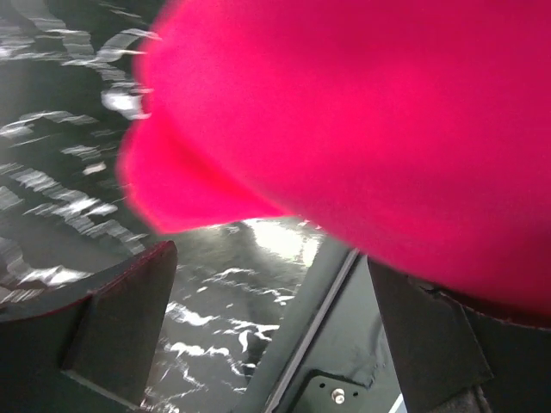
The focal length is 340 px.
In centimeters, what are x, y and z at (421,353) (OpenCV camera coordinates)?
(4.3, 4.3, 9.9)

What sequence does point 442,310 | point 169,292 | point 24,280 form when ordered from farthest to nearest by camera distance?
point 24,280 > point 169,292 > point 442,310

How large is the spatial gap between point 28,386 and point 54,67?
0.244m

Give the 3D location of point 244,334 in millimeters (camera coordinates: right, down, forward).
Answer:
(-30, 118, 318)

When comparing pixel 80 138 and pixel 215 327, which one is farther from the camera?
pixel 215 327

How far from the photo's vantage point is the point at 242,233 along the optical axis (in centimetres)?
29.0

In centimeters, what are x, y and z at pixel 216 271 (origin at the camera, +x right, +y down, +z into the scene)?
(-5.3, 5.5, 29.6)

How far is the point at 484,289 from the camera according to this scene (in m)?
0.086

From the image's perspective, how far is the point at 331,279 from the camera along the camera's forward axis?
1.052 ft

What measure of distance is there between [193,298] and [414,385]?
23.0 cm

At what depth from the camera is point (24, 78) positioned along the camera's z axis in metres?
0.234

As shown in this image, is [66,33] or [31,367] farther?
[66,33]

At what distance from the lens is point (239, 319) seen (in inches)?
12.31

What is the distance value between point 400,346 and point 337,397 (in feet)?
0.913

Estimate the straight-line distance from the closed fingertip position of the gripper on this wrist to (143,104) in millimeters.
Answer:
172

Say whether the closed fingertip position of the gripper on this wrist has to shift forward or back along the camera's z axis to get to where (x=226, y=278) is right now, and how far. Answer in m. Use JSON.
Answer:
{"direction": "forward", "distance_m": 0.150}

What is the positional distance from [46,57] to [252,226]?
194 mm

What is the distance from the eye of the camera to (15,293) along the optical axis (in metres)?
0.274

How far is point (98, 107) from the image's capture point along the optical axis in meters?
0.246

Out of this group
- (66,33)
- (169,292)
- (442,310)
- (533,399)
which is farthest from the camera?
(66,33)

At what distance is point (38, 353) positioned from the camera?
0.209 ft

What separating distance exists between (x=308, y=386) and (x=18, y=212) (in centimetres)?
30.3

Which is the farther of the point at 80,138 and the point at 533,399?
the point at 80,138

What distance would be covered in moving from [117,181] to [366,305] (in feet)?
0.824

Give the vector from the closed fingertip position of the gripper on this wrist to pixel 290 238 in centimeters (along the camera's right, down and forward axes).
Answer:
(1.4, 0.7, 15.0)

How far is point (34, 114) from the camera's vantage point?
0.241 metres

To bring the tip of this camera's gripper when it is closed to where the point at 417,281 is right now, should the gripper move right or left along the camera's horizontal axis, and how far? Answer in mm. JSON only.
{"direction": "right", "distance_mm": 45}
